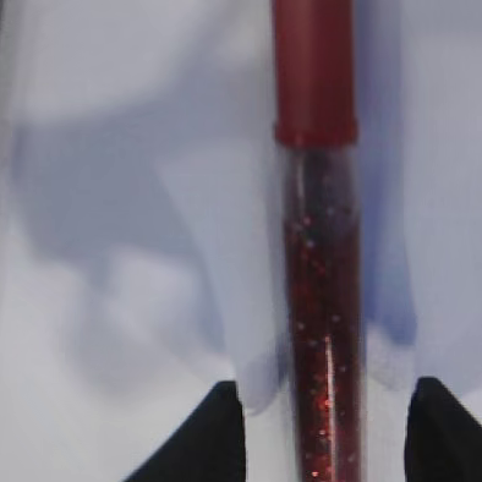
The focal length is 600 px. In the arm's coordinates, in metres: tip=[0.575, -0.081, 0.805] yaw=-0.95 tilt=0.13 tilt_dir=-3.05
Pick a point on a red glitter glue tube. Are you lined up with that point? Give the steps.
Red glitter glue tube: at (322, 307)
Going straight down, the gripper lands at: (322, 397)
Gap right in the picture ≈ 0.000 m
Gap up in the picture ≈ 0.023 m
Picture right, in the arm's axes = (cos(yaw), sin(yaw)) = (cos(-0.95), sin(-0.95)) = (0.582, -0.813)
Picture up, in the arm's axes = (-sin(yaw), cos(yaw)) = (0.813, 0.582)
Move = gap right * picture right + gap up * picture up = 0.000 * (0.582, -0.813) + 0.023 * (0.813, 0.582) = (0.019, 0.013) m
Goal = tip + move = (0.575, -0.081) + (0.019, 0.013) = (0.594, -0.068) m
Distance to move = sqrt(0.019^2 + 0.013^2) = 0.023 m
Lined up (within 0.02 m)? 0.023 >= 0.02, so no
